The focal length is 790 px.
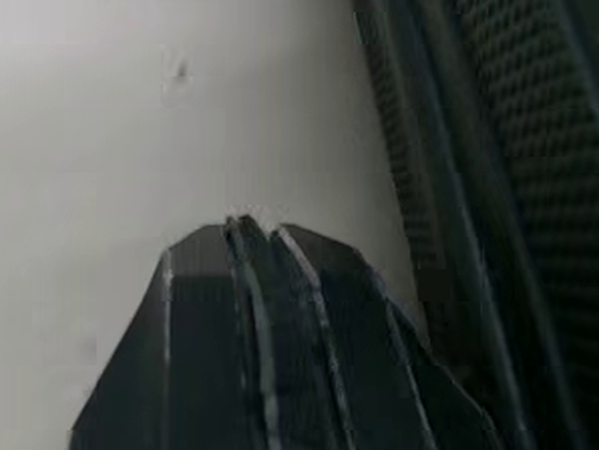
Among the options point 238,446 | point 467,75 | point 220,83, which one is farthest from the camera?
point 220,83

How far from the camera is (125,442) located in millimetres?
59

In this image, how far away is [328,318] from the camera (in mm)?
69

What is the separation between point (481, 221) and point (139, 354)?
0.036m

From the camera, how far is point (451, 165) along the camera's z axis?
8.5 cm

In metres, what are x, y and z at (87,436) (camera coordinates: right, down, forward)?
(-0.017, 0.017, 0.061)

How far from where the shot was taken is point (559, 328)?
7.0cm

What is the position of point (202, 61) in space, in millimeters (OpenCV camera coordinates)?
(-14, -24, 116)

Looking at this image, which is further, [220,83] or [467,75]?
[220,83]

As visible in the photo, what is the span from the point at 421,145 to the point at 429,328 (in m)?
0.020

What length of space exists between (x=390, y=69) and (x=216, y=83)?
0.028m

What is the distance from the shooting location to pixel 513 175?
0.077m

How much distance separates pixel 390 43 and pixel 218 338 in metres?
0.047

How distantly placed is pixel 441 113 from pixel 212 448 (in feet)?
0.156

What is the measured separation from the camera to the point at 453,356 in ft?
0.265

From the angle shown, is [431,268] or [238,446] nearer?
[238,446]

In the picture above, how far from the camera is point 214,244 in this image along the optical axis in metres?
0.079

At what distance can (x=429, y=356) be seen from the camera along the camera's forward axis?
2.70 inches

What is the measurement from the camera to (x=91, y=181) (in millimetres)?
107

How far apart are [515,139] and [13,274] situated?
64 mm

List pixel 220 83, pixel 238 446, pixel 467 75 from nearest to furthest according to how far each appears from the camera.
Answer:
pixel 238 446
pixel 467 75
pixel 220 83

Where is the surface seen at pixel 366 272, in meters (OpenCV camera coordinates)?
(0.006, 0.005, 0.076)
